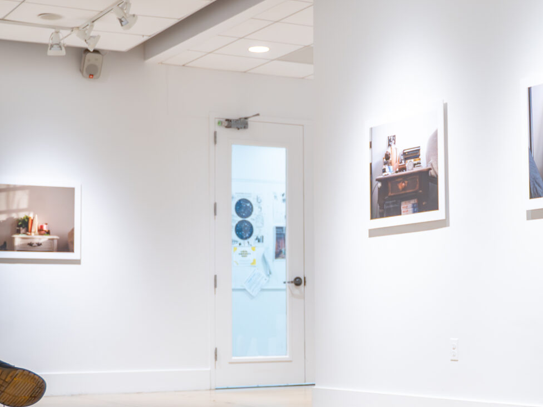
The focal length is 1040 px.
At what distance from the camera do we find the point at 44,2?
8193mm

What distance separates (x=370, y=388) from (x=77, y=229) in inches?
159

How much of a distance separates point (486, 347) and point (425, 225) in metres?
0.88

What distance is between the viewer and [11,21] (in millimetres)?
8759

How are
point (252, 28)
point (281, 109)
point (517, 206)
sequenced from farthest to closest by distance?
1. point (281, 109)
2. point (252, 28)
3. point (517, 206)

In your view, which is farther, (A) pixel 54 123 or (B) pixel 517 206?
(A) pixel 54 123

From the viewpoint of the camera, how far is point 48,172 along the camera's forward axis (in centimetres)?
947

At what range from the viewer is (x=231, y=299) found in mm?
9804

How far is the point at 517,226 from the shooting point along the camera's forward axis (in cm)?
511

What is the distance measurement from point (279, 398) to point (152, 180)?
2.63m

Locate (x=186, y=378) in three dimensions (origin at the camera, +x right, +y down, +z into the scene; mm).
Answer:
(-771, 1609, 9614)

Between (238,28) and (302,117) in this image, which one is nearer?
(238,28)

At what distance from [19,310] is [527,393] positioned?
5395 mm

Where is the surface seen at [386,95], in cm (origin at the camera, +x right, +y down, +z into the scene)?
(71, -66, 628)

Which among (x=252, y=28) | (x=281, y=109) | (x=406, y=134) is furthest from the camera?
(x=281, y=109)

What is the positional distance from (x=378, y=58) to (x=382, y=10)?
11.5 inches

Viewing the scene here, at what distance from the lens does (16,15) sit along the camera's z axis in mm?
8571

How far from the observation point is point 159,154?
9857 millimetres

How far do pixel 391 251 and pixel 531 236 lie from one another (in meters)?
1.29

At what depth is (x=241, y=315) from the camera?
980 centimetres

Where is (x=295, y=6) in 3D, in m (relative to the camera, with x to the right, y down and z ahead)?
(0.19, -1.49, 7.87)

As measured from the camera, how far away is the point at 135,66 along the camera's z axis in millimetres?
9907
